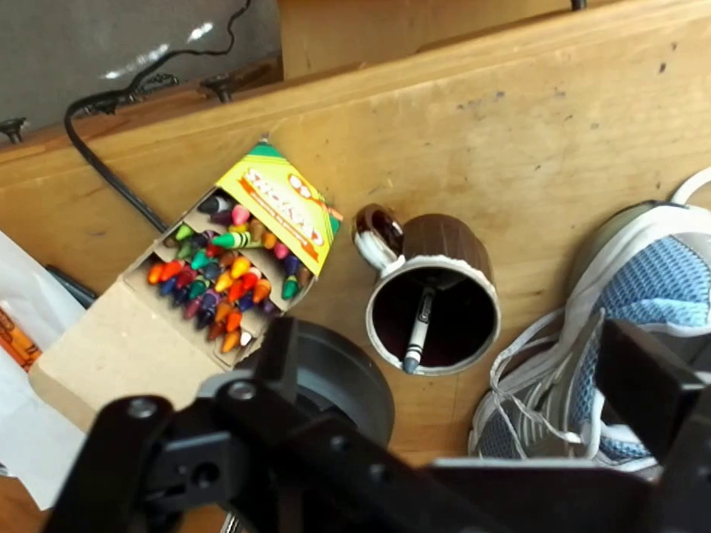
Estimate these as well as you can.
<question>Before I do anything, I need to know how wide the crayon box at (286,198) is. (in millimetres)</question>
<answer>Around 76 mm</answer>
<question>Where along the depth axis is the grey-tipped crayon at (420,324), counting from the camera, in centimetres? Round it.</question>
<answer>Around 32 cm</answer>
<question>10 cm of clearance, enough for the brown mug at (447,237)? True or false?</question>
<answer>True</answer>
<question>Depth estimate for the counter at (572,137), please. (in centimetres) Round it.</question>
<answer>Around 33 cm</answer>
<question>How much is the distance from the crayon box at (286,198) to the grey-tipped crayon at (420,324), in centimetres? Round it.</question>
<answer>Around 11 cm</answer>
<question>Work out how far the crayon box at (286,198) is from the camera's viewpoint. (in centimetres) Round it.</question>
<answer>Around 33 cm</answer>
